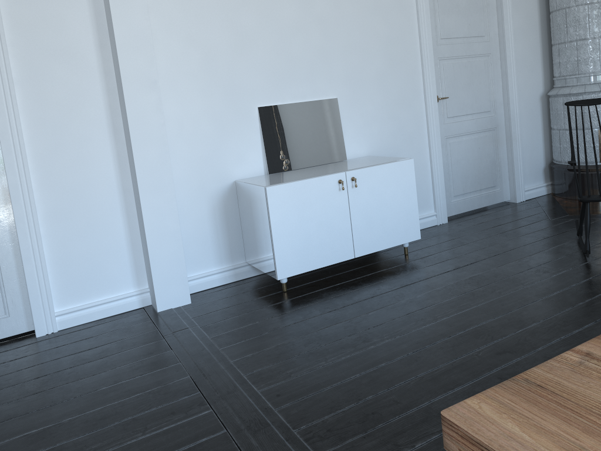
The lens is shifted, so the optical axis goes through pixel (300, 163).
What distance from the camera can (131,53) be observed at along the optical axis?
3.19 meters

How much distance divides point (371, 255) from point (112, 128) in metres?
2.11

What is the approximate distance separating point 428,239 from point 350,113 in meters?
1.23

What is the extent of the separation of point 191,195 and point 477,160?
9.26ft

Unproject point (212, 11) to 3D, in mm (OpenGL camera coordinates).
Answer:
(-620, 1068, -3625)

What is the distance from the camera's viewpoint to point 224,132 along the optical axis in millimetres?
3709

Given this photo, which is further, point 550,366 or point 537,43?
point 537,43

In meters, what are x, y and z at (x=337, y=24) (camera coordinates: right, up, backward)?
(0.29, 1.10, -4.11)

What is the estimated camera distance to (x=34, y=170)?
3153 mm

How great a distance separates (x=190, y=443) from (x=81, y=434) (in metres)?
0.50

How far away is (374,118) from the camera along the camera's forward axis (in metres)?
4.32

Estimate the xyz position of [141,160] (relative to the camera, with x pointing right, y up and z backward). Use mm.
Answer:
(-999, 20, -3252)

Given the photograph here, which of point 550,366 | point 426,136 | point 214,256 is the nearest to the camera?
point 550,366

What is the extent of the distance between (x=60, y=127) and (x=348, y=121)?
2.13 metres

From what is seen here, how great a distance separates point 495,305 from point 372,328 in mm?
708

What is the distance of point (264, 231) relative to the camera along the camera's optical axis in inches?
134

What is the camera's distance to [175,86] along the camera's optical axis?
353 centimetres

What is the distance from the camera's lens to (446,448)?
2.69 ft

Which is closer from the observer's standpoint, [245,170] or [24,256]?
[24,256]

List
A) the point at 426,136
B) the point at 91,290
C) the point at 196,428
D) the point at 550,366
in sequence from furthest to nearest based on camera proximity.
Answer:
1. the point at 426,136
2. the point at 91,290
3. the point at 196,428
4. the point at 550,366

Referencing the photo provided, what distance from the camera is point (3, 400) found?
8.08 feet

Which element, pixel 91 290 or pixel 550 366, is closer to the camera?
pixel 550 366

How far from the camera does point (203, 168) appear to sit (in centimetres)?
365
